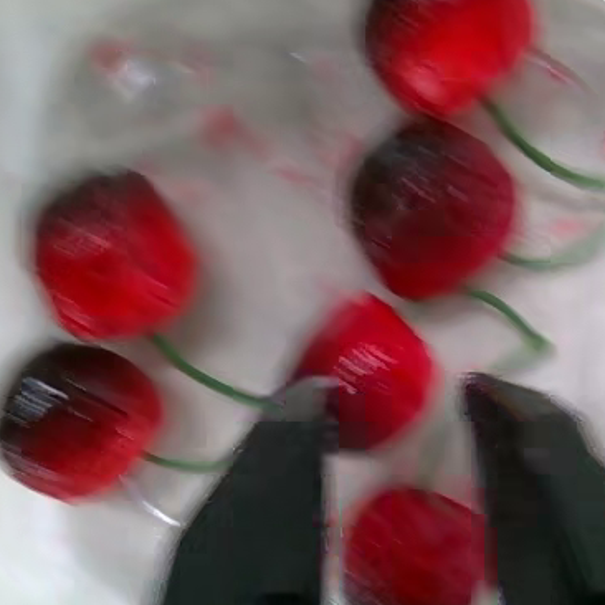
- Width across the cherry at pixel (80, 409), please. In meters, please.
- About 0.028 meters.
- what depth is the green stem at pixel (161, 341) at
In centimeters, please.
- About 13.1 centimeters.
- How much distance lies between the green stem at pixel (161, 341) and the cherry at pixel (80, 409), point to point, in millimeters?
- About 20 millimeters.
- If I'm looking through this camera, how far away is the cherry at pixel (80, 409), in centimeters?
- About 12.3 centimeters.
